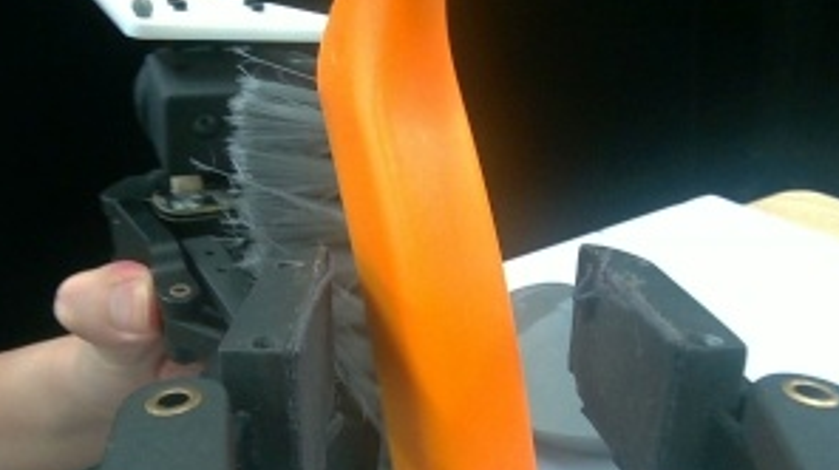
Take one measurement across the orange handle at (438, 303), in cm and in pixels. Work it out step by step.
Real size ≈ 2.1 cm
Opposite edges: (368, 316), (505, 292)
Size in the image = √((505 − 368)² + (316 − 292)²) = 139 px
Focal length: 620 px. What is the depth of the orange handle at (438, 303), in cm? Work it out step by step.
Depth = focal length × real size ÷ size in the image = 620 × 2.1 ÷ 139 = 9.4 cm
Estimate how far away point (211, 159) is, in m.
0.183
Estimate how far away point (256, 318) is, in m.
0.079
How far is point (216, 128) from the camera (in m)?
0.177
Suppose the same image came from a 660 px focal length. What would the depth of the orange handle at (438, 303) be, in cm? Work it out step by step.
Depth = focal length × real size ÷ size in the image = 660 × 2.1 ÷ 139 = 10.0 cm
